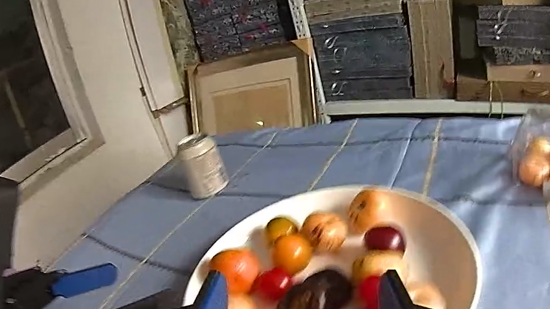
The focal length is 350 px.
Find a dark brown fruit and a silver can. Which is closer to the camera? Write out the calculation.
Dark brown fruit: at (313, 301), depth ≈ 25.6 cm
Silver can: at (202, 165), depth ≈ 50.4 cm
Depths: 25.6 < 50.4
Closer: dark brown fruit
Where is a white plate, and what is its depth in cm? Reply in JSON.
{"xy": [464, 271], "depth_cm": 26.0}
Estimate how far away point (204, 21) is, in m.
1.55
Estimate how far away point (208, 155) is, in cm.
50.4
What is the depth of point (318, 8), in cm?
127.0
